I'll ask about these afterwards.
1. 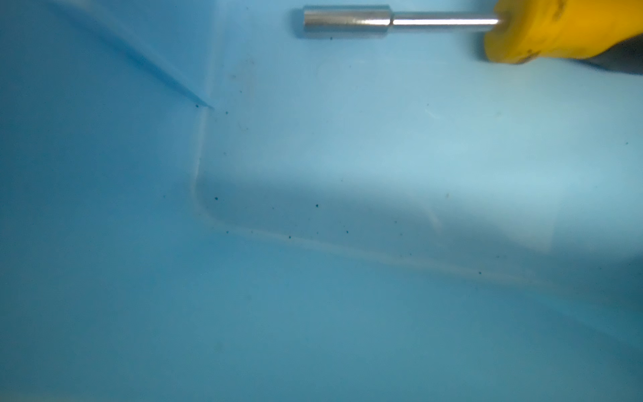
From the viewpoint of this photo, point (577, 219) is 8.8 centimeters away.
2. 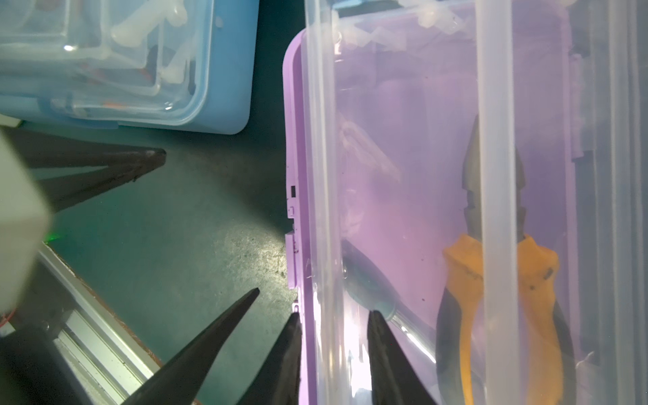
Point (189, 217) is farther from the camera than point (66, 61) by 11.4 centimeters.
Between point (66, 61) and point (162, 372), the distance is 15.6 centimeters.
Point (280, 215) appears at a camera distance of 22.0 centimeters.
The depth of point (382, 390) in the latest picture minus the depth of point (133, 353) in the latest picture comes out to -17.3 centimeters.
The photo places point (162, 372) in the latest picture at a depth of 8.3 centimeters.
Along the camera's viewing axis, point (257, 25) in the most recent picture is 21.8 centimeters out.
